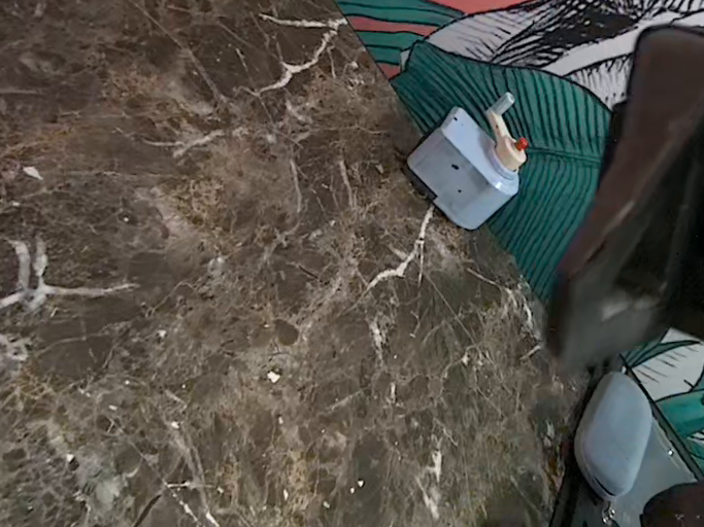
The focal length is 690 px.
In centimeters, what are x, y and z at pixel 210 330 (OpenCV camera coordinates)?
(-7.2, 3.3, 40.9)

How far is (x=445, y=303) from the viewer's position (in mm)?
568

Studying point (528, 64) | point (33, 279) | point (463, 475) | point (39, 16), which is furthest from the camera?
point (528, 64)

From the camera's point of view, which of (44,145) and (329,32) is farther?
(329,32)

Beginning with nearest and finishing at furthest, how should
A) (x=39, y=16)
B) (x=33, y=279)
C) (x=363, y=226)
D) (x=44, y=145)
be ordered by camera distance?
(x=33, y=279), (x=44, y=145), (x=39, y=16), (x=363, y=226)

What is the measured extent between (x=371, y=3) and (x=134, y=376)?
48.2cm

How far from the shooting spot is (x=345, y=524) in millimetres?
411

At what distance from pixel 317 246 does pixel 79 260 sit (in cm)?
16.1

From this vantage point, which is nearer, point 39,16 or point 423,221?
point 39,16

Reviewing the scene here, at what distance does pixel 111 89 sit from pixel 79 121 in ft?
0.111

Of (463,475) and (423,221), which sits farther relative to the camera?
(423,221)

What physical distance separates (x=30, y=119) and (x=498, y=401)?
0.369 m

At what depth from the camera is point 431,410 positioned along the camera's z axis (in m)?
0.500

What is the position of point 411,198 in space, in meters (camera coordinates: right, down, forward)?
(0.055, -0.055, 0.605)

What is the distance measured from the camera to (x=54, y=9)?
43.4 centimetres

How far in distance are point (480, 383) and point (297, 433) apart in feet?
0.625

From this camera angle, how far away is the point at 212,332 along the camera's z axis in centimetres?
40.9

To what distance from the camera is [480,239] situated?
654mm

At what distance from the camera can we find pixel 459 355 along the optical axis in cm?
55.3

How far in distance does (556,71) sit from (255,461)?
455 millimetres

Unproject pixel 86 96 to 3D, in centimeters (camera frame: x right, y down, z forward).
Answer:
(-14.3, -9.0, 42.3)

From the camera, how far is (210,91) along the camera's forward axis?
0.492m

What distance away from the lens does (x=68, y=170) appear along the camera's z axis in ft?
1.294
